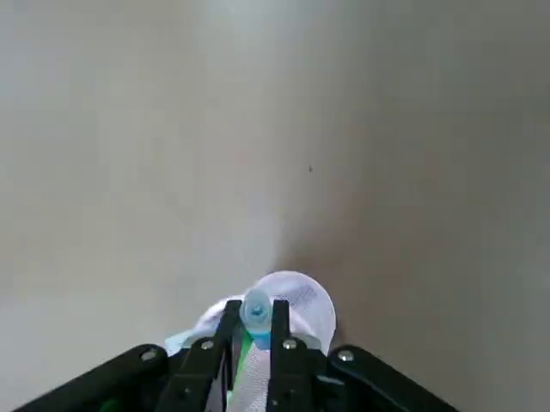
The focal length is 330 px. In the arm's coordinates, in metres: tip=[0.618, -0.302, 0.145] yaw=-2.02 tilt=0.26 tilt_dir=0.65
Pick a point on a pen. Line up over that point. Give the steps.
Pen: pixel (257, 314)
Spot straight below the gripper: (258, 318)
Gap right in the picture ~ 0.002 m
Gap up in the picture ~ 0.004 m
Picture right, in the arm's axes = (cos(yaw), sin(yaw)) = (cos(-2.02), sin(-2.02)) = (-0.434, -0.901)
Picture up, in the arm's axes = (-sin(yaw), cos(yaw)) = (0.901, -0.434)
Move = gap right * picture right + gap up * picture up = 0.002 * (-0.434, -0.901) + 0.004 * (0.901, -0.434) = (0.003, -0.004) m
Goal = tip + move = (0.618, -0.302) + (0.003, -0.004) = (0.621, -0.306) m
Distance to move = sqrt(0.003**2 + (-0.004)**2) = 0.005 m
Lined up already (within 0.02 m)? 0.005 < 0.02, so yes
